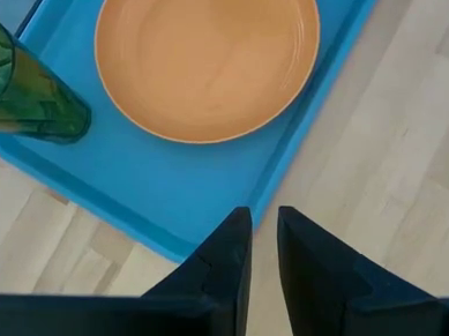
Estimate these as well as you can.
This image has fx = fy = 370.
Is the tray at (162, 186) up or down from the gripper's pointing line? Down.
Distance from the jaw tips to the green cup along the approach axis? 19.2 centimeters.
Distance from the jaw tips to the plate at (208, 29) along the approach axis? 36.3 centimeters.
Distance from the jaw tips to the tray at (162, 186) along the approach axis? 28.7 centimeters.
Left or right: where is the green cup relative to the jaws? Left.
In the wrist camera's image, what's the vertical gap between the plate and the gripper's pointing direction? Up 5.1 centimeters.
